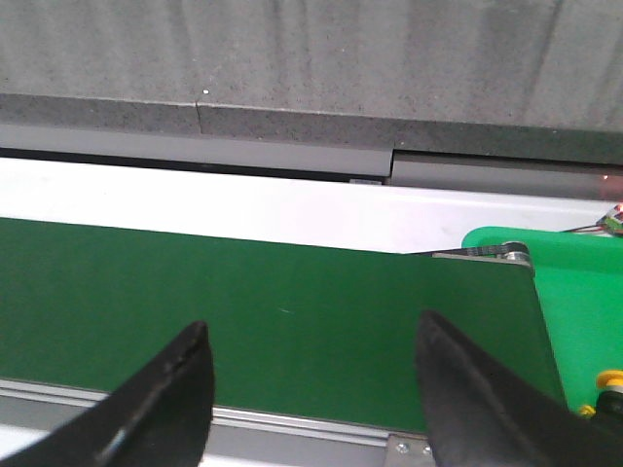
Counting only the direction the gripper points, the button at (610, 380) is ahead of the jaw tips by 0.196 m.
To line up with the button at (610, 380), the gripper must shift right.
The green tray at (584, 293) sits 0.419 m from the gripper's fingertips.
